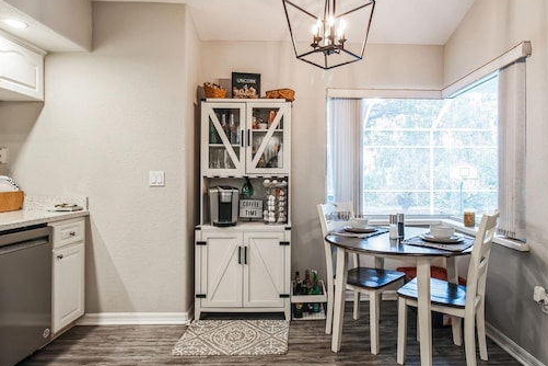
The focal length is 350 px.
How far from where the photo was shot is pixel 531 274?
217 centimetres

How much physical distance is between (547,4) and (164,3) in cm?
277

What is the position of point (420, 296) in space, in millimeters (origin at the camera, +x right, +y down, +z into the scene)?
(877, 676, 2058)

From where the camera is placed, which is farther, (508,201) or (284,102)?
(284,102)

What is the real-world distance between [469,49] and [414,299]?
2.25 m

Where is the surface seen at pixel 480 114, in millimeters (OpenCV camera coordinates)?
(1928, -637, 3175)

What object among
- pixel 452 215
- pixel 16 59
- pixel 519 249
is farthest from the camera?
pixel 452 215

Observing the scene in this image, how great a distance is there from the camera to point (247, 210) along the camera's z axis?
134 inches

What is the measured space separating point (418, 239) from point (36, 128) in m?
3.12

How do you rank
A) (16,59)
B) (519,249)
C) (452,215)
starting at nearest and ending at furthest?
(519,249) < (16,59) < (452,215)

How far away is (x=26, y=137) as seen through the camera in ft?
9.97

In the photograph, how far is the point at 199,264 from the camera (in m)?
3.07

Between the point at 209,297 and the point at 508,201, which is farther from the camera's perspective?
the point at 209,297

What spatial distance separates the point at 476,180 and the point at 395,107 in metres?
1.07

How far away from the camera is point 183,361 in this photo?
2.40 metres

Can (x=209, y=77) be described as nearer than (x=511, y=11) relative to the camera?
No

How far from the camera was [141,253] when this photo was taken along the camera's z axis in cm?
304

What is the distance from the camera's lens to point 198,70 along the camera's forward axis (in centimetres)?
347

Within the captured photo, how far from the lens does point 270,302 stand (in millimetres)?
3051

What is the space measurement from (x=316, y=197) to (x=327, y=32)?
200 cm

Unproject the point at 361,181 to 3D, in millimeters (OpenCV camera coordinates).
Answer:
(884, -16, 3508)

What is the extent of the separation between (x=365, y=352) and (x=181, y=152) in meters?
2.09

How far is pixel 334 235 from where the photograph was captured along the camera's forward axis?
2.62m
